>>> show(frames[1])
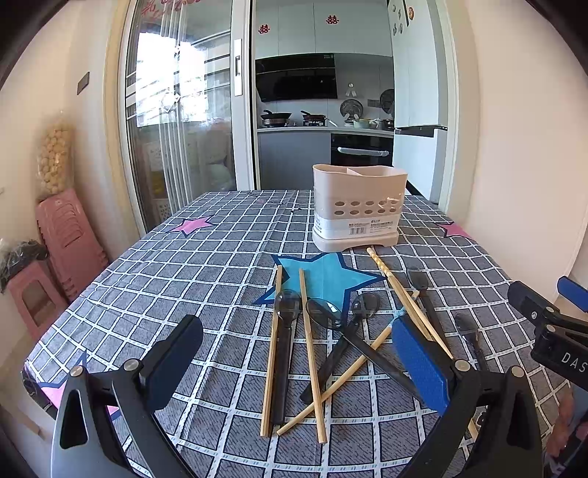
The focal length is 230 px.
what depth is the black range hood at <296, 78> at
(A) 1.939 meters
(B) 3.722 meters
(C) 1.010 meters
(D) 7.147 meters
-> (A) 1.939 meters
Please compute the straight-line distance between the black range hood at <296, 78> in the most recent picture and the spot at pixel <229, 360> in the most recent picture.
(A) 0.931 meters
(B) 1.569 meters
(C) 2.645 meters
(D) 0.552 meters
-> (C) 2.645 meters
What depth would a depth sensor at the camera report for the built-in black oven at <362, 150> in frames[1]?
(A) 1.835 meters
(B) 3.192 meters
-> (A) 1.835 meters
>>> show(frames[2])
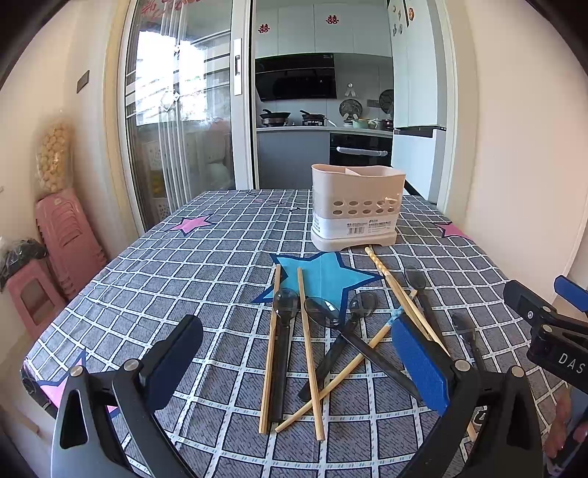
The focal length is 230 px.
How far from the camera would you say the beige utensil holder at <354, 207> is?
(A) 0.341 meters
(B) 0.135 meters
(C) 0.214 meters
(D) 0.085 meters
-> (A) 0.341 meters
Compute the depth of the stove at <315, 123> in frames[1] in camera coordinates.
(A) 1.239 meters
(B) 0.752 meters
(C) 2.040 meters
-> (C) 2.040 meters
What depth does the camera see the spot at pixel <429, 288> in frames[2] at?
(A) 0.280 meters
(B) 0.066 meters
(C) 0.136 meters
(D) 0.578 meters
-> (A) 0.280 meters
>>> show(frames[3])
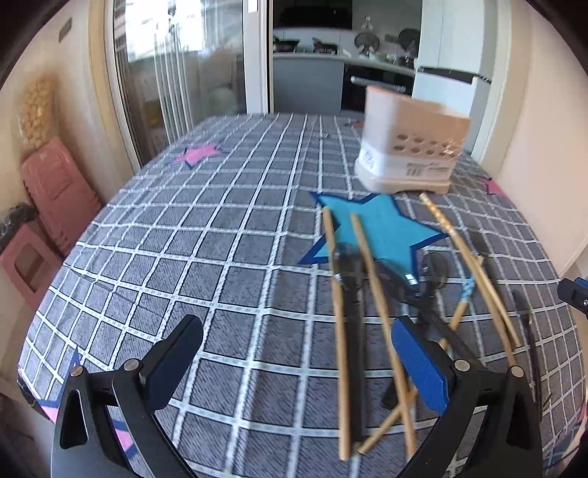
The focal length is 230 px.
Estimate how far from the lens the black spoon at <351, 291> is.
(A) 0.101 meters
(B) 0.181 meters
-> (B) 0.181 meters
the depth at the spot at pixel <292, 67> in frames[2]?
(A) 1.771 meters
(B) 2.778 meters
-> (A) 1.771 meters
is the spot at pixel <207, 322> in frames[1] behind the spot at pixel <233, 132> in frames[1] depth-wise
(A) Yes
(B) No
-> (B) No
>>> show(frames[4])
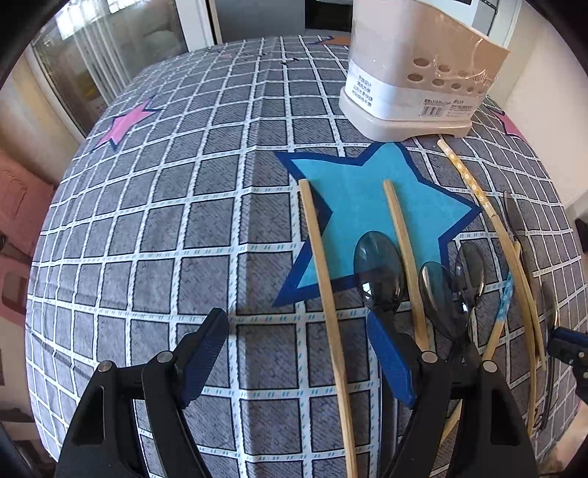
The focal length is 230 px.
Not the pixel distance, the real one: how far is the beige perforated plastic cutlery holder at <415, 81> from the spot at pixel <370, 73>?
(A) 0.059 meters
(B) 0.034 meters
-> (B) 0.034 meters
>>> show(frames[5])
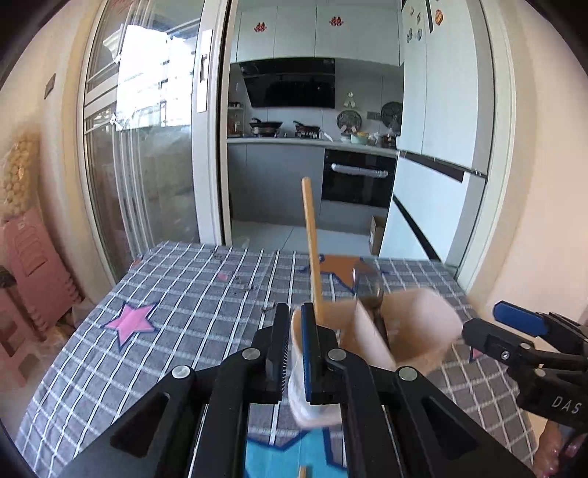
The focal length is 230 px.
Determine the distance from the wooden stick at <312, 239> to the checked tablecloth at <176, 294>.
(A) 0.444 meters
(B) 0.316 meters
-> (B) 0.316 meters
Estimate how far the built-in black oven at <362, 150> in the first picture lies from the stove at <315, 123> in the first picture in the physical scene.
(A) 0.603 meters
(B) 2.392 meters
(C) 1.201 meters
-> (A) 0.603 meters
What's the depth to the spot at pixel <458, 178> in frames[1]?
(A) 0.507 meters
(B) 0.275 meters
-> (A) 0.507 meters
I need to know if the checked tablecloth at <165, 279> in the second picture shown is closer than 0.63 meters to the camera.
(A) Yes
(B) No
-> (A) Yes
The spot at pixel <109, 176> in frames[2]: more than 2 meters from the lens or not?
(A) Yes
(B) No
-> (B) No
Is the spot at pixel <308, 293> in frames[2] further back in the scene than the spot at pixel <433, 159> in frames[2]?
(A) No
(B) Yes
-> (A) No
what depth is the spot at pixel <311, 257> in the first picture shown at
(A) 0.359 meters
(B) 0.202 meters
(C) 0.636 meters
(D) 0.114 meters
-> (A) 0.359 meters
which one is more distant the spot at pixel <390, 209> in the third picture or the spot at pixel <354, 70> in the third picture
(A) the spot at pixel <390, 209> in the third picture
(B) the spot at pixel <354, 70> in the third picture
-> (B) the spot at pixel <354, 70> in the third picture
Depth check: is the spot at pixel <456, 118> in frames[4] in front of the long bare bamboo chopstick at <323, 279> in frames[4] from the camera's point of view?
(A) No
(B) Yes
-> (A) No
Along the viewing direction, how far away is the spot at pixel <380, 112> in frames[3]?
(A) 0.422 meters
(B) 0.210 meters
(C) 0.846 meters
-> (B) 0.210 meters
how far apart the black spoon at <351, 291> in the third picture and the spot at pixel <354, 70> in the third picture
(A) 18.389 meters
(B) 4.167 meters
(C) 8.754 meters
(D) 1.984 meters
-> (D) 1.984 meters
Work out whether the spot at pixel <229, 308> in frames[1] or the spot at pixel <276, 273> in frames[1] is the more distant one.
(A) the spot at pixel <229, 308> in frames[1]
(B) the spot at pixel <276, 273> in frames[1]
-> (B) the spot at pixel <276, 273> in frames[1]
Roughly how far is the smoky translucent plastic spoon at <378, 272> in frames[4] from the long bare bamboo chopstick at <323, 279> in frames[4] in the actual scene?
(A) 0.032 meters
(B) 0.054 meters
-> (A) 0.032 meters
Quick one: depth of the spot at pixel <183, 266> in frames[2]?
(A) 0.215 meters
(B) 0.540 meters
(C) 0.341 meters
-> (C) 0.341 meters
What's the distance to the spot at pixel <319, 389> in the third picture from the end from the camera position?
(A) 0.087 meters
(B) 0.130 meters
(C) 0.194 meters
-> (B) 0.130 meters
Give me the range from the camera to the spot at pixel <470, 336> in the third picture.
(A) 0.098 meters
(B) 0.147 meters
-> (B) 0.147 meters
